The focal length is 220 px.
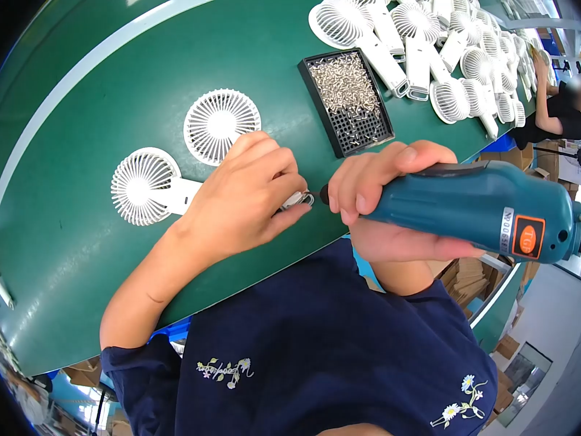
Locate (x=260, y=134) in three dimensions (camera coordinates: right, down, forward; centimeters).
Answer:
(-3.0, -8.2, 20.7)

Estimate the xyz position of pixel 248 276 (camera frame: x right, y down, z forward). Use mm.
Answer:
(-60, 81, 298)

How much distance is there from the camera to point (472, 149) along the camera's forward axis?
331 millimetres

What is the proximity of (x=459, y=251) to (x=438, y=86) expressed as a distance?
33.4 centimetres

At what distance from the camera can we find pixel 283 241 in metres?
0.304

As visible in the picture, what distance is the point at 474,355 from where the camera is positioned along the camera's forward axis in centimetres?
15.7

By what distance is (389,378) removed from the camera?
0.543 feet

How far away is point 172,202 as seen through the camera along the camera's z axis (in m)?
0.217

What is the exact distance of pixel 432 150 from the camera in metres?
0.100

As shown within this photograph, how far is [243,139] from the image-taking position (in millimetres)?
202

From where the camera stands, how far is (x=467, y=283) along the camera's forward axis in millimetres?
799

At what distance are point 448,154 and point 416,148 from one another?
0.026 meters

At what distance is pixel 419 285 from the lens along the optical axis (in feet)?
0.933

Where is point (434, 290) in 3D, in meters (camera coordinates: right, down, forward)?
(0.218, 0.111, 0.274)
